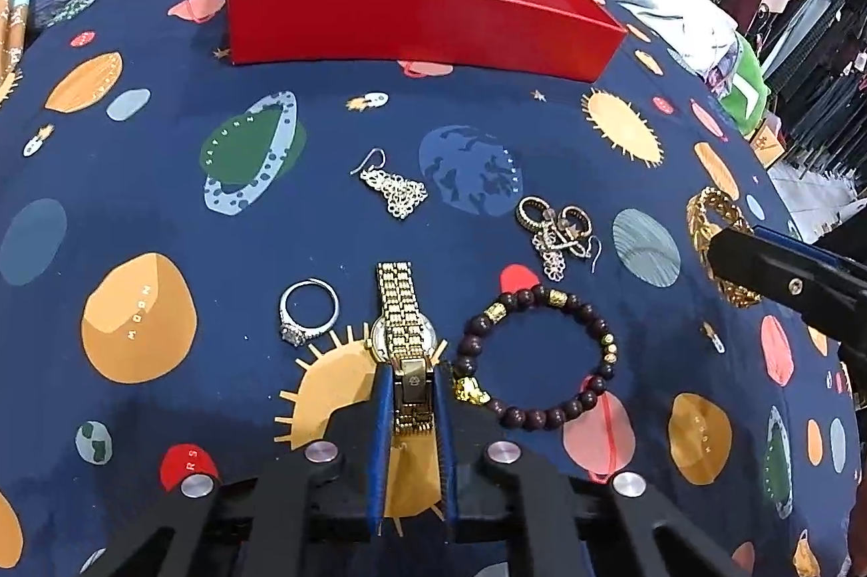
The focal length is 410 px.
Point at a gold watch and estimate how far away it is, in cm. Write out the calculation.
Location: (402, 340)
Opposite edges: (370, 347), (436, 347)
Apparent span = 436 − 370 = 66 px
Actual span ≈ 2.2 cm
Distance = focal length × actual span / apparent span = 410 × 2.2 / 66 = 13.7 cm
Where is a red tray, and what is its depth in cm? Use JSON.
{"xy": [384, 1], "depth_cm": 16.9}
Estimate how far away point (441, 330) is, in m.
0.142
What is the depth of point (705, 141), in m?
0.274
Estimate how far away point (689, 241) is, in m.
0.201
